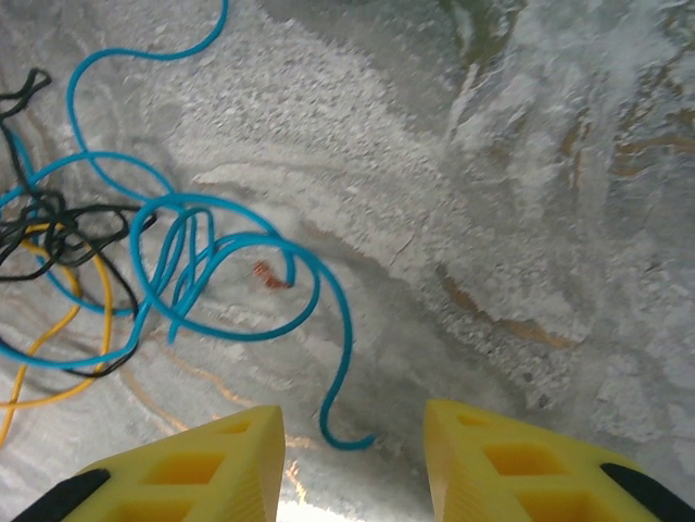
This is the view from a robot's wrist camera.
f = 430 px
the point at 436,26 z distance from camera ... 121 millimetres.
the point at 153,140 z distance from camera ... 139 millimetres.
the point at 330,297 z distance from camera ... 120 millimetres.
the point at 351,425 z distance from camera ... 116 millimetres.
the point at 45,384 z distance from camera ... 140 millimetres.
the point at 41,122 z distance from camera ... 151 millimetres.
